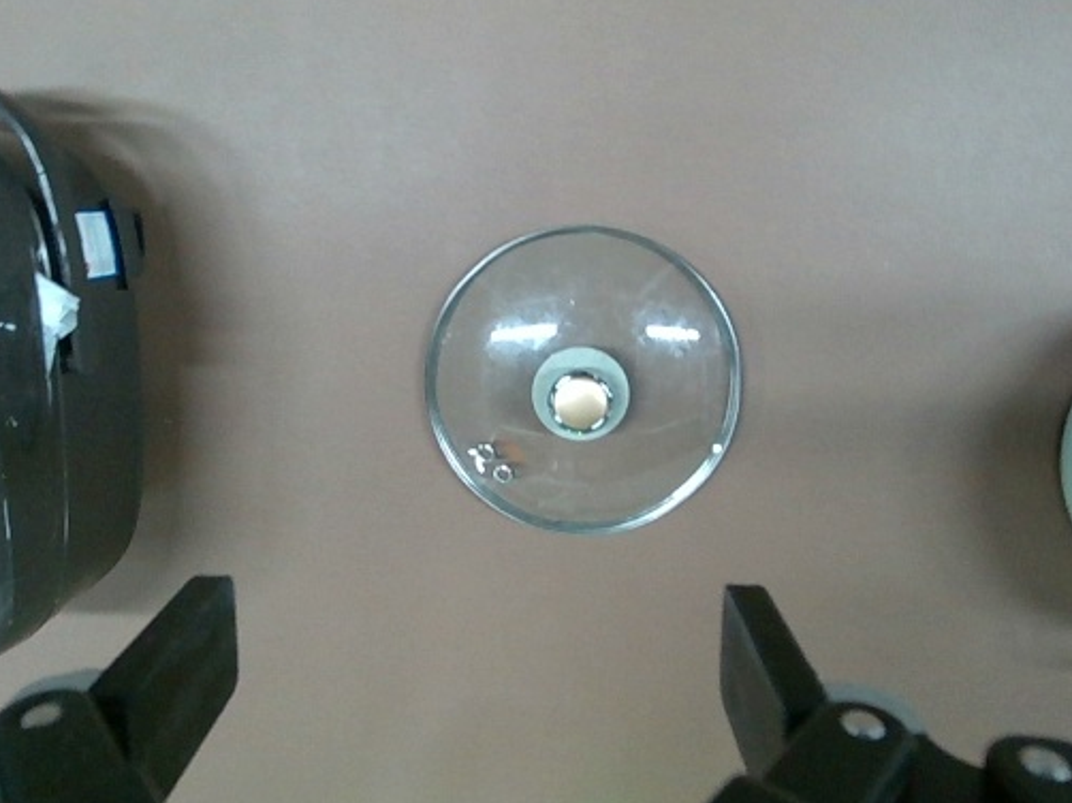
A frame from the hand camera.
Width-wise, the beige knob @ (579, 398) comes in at 0.040 m.
